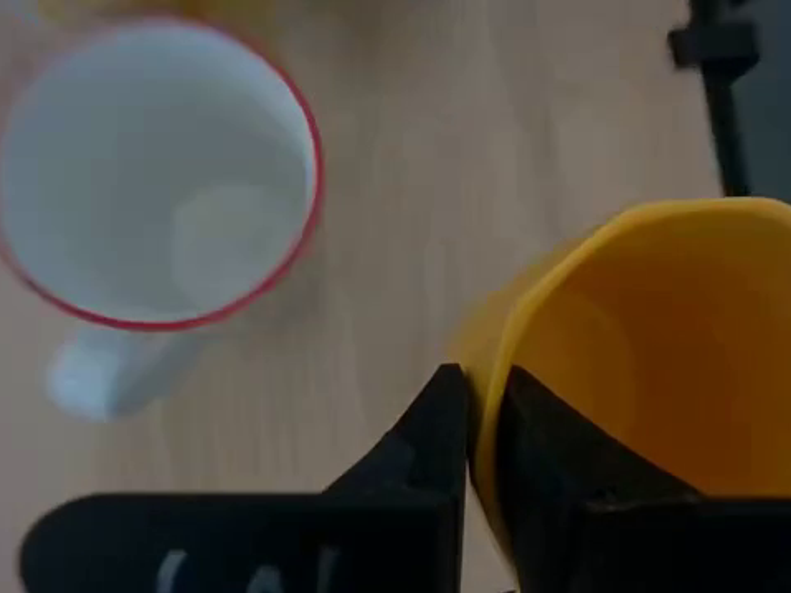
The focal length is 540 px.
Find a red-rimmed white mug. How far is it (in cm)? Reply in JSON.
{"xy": [190, 203], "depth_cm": 23.6}
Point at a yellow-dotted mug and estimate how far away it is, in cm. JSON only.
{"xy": [707, 322], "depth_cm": 14.0}
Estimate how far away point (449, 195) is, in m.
0.272
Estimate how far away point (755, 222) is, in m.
0.107
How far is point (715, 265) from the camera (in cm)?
12.6
